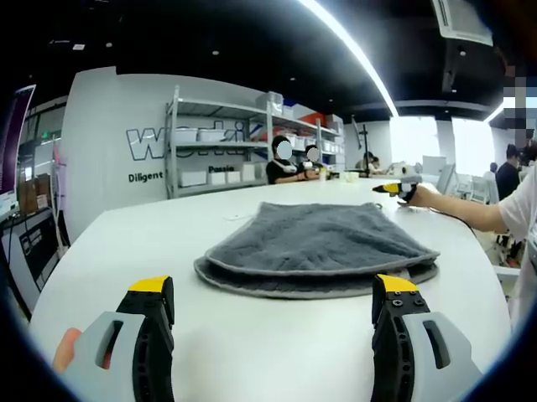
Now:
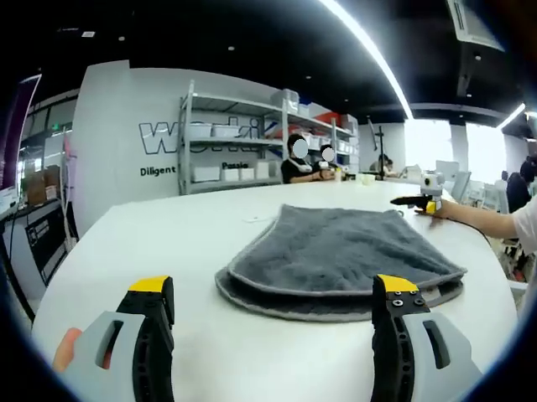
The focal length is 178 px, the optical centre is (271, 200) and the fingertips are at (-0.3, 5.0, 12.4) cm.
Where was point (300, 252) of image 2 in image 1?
[271, 241]
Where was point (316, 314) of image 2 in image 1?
[281, 291]
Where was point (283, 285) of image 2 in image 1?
[252, 266]
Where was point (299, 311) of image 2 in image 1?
[265, 288]
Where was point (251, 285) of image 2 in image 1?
[224, 267]
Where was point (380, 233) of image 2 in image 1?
[353, 223]
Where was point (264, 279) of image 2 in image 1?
[236, 263]
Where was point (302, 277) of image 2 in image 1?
[269, 260]
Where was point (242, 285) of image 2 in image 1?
[217, 268]
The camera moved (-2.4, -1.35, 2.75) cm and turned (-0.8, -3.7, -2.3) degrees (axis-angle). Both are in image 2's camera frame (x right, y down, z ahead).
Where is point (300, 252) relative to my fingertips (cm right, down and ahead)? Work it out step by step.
In image 1: (271, 241)
Lens distortion: too large to triangulate
Depth by eye ≈ 23.4 cm
Right of the camera ≈ 4.0 cm
Down from the camera ≈ 7.1 cm
Offset = (right, down, depth) − fingertips = (4.0, 7.1, 23.4) − (-0.3, 5.0, 12.4) = (4.3, 2.1, 11.0) cm
Would closing now pinch that exact spot? no
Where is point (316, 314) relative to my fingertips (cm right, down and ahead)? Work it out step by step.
In image 1: (281, 291)
Lens distortion: too large to triangulate
Depth by eye ≈ 13.0 cm
Right of the camera ≈ 4.0 cm
Down from the camera ≈ 10.1 cm
Offset = (right, down, depth) − fingertips = (4.0, 10.1, 13.0) − (-0.3, 5.0, 12.4) = (4.3, 5.1, 0.6) cm
Would closing now pinch that exact spot? no
